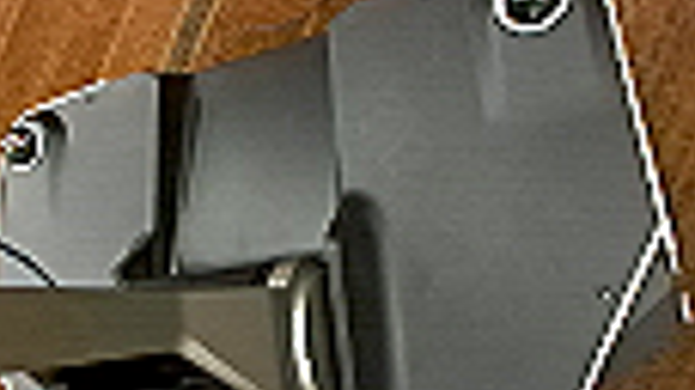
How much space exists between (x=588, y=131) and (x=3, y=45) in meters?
1.036

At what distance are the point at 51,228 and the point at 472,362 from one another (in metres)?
0.440

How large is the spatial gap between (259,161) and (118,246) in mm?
160

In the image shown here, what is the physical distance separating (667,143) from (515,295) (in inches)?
14.89

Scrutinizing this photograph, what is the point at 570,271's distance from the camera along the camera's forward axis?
372 mm

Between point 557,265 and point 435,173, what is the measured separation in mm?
109

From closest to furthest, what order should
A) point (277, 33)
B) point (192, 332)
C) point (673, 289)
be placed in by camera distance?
point (192, 332)
point (673, 289)
point (277, 33)

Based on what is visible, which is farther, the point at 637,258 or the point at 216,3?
the point at 216,3

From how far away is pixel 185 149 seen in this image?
559 millimetres

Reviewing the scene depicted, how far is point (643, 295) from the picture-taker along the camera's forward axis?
1.166 ft

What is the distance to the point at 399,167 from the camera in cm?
42.9

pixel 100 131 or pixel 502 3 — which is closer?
pixel 502 3

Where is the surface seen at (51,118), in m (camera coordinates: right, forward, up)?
(-0.318, 0.595, 0.082)

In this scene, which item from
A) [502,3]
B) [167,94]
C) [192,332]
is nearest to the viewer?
[192,332]

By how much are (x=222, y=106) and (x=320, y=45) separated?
119mm

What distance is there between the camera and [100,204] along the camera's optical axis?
54.6 cm

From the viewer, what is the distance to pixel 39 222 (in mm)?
568

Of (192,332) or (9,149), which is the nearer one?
(192,332)

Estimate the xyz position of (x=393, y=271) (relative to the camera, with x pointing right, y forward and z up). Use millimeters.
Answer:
(34, 405, -57)

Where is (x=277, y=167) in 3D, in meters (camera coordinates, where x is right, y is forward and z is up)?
(-0.064, 0.502, 0.024)

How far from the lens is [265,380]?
1.116 feet

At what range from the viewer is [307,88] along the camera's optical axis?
505mm

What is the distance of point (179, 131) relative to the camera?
563 millimetres
